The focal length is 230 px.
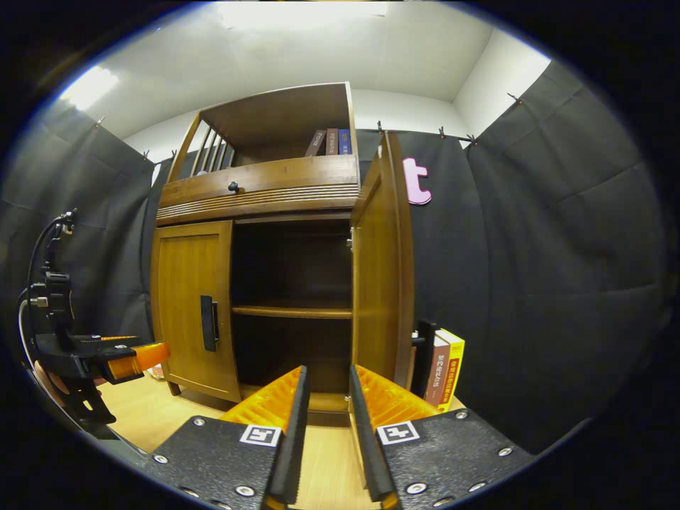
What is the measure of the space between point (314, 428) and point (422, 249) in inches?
19.75

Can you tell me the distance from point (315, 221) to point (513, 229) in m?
0.549

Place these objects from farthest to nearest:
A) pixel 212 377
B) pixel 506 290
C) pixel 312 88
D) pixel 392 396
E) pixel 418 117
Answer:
pixel 418 117, pixel 506 290, pixel 312 88, pixel 212 377, pixel 392 396

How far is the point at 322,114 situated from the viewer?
0.434 meters

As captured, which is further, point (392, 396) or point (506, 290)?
point (506, 290)

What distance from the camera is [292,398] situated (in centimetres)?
8.8

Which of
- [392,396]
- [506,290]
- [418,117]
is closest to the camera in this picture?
[392,396]

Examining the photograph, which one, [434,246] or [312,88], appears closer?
[312,88]

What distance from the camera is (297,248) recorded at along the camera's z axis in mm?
514

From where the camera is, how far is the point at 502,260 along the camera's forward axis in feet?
1.702

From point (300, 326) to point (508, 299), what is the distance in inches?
22.09

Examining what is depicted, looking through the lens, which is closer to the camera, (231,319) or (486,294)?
(231,319)

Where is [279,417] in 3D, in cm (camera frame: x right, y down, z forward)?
(-2.4, 7.8, 7.0)

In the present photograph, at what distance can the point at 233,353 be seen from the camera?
248mm

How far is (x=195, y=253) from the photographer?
269mm

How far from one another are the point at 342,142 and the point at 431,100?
99.8 cm

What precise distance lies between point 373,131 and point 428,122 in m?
0.403

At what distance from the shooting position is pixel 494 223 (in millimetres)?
549

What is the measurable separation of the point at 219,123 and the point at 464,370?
0.994m

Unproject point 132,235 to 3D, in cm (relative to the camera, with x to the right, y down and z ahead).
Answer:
(-76.6, -9.1, 57.7)

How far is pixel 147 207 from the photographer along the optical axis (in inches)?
24.75

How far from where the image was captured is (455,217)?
567mm

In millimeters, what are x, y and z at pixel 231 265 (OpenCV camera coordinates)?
(-139, 15, 266)
